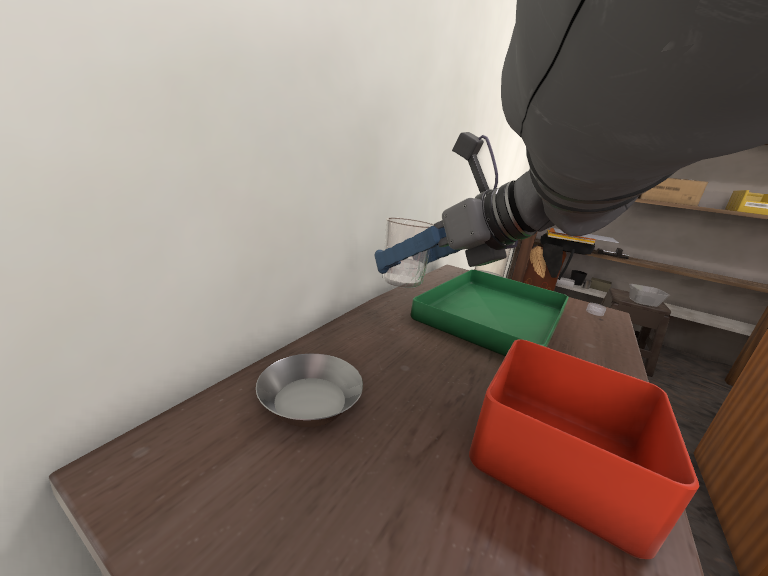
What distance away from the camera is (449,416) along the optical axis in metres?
0.323

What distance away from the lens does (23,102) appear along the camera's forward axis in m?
0.167

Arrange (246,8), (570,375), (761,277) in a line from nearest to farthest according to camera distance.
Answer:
(246,8)
(570,375)
(761,277)

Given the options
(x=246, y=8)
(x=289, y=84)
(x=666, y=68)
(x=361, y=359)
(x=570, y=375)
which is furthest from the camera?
(x=361, y=359)

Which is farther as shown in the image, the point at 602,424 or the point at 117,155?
the point at 602,424

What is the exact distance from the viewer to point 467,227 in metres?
0.345

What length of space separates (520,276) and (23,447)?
2.750 meters

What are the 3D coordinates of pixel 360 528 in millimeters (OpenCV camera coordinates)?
(-15, 158, 213)

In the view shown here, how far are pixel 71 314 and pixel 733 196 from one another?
3.138 meters

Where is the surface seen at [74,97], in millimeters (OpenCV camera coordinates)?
(-175, -107, 183)

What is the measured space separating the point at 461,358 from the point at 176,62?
0.406m

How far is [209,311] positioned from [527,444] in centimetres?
28.7

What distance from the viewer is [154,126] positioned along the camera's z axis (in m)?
0.220

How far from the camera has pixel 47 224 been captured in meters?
0.187

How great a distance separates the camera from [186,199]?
0.252 m

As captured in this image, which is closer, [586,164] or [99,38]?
[586,164]

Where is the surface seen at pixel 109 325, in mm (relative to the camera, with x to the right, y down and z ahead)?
(-194, 26, 229)

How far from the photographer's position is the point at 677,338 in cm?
248.1

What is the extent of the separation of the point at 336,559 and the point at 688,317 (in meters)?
2.935

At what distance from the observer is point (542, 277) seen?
8.146 ft

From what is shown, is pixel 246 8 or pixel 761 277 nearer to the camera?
pixel 246 8

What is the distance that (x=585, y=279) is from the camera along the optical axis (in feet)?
8.462

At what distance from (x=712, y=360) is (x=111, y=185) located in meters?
3.448
